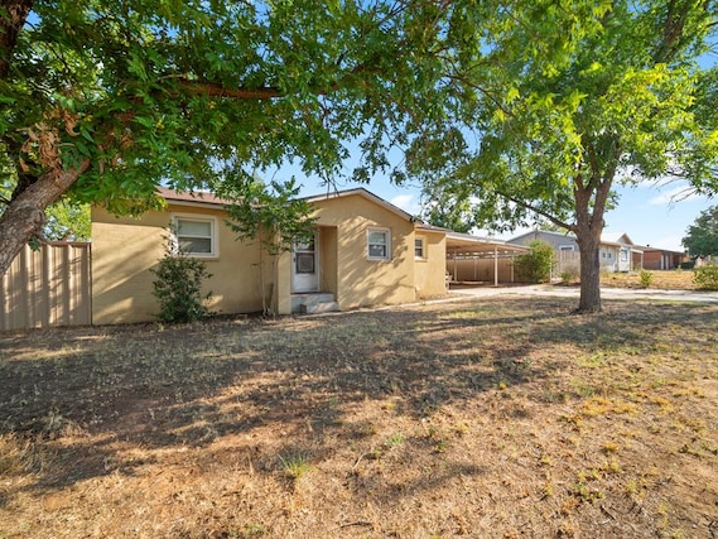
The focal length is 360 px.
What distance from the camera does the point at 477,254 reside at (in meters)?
25.0

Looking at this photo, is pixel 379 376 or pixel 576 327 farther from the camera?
pixel 576 327

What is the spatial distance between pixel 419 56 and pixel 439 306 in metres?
9.03

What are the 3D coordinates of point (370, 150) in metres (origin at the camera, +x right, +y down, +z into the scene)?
(0.16, -1.66, 4.97)

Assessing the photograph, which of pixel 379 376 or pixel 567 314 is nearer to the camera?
pixel 379 376

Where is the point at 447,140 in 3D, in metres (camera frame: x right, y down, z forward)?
(1.17, -1.70, 4.69)

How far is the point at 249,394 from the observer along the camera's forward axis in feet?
13.1

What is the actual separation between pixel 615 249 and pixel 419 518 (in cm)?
4153

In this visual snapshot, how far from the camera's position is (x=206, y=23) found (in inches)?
115

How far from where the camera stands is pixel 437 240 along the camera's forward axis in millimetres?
15162

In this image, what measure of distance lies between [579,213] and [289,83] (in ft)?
28.2

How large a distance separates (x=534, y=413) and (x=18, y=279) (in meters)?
9.90

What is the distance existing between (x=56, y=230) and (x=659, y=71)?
2559 cm

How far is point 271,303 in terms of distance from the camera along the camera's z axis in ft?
33.4

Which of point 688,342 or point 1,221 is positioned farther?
point 688,342

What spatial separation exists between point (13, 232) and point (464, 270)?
25547 millimetres

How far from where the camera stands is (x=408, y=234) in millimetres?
12952

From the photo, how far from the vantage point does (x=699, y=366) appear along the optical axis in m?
4.79

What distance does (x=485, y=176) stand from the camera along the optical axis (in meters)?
5.06

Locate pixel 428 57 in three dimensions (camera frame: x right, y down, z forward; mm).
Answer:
(710, -2170, 3641)

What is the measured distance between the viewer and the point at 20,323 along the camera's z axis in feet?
25.1

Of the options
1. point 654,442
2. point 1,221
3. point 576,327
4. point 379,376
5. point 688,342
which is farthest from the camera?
point 576,327

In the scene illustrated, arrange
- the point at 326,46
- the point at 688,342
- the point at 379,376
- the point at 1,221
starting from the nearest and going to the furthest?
the point at 1,221
the point at 326,46
the point at 379,376
the point at 688,342
